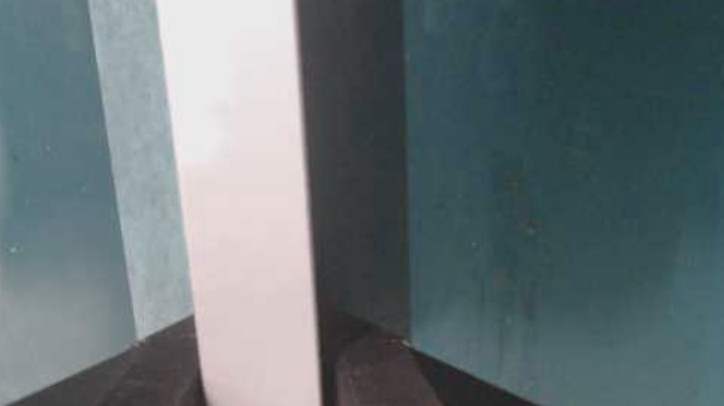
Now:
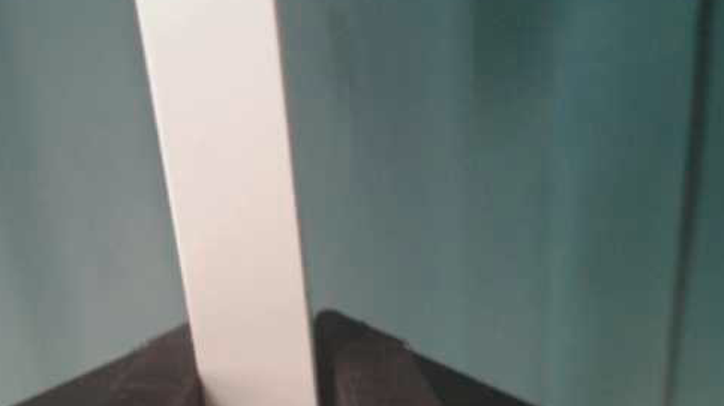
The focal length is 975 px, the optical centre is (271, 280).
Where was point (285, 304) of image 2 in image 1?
moved
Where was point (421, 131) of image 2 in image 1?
[663, 394]
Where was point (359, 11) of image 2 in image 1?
[557, 156]
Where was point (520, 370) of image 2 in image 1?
out of view
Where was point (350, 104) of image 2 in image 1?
[520, 339]
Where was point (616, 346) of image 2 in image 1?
out of view
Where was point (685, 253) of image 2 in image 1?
out of view
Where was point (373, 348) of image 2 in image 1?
on the gripper
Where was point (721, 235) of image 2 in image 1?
out of view
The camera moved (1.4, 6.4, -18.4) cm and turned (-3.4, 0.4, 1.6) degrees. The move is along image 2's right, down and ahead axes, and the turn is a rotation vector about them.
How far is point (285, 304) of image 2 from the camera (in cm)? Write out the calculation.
Match in image 1: it moved, so can't triangulate
Estimated depth ≈ 11.7 cm
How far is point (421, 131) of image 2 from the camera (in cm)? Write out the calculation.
Match in image 1: (663, 394)
Lens distortion: small
Without the rotation = (663, 394) rotated by (3.4, -0.4, -1.6) degrees = (655, 325)
Parallax in x = 655 - 421 = 234 px
Pixels from centre = 655 - 271 = 384 px
Depth = (focal length · move right - pixels from centre · move ahead) / parallax = (975 · 1.4 - 384 · (-18.4)) / 234 = (1365 - (-7065.6)) / 234 = 8430.6 / 234 = 36.0 cm
